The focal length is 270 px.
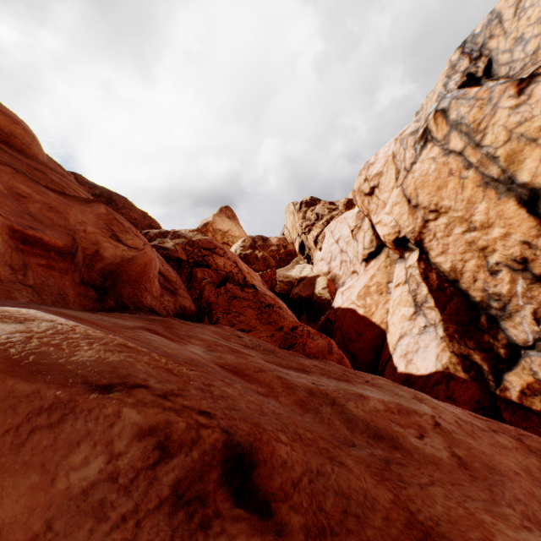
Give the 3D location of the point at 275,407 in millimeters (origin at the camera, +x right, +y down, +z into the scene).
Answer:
(59, 1731, 3408)

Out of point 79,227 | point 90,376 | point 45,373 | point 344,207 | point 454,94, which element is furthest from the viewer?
point 344,207

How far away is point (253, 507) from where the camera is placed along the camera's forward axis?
2.08 m

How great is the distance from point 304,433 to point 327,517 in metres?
0.86

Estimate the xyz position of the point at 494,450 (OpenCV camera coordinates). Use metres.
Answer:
(3.88, 3.12, 4.70)

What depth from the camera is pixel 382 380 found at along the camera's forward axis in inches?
305

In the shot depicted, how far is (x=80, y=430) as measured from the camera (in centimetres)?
164

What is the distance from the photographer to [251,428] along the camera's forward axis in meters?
2.47

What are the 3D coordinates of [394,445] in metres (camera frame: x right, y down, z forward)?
(1.70, 2.41, 3.71)

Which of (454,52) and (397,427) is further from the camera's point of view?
(454,52)

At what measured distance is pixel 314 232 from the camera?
156 feet

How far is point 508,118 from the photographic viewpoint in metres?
12.1

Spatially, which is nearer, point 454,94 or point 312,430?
point 312,430

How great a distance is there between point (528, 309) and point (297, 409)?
15.5 m

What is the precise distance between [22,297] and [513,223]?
1829 cm

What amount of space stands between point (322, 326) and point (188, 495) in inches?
915

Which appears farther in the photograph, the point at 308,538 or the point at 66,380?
the point at 308,538

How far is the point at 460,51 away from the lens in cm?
1511

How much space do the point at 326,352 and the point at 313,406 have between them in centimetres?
1117

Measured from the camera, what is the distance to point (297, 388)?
4535 mm

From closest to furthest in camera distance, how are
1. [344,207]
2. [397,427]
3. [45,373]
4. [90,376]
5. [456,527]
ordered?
[45,373], [90,376], [456,527], [397,427], [344,207]

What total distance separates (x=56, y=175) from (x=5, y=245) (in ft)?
29.7

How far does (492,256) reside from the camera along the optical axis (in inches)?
551
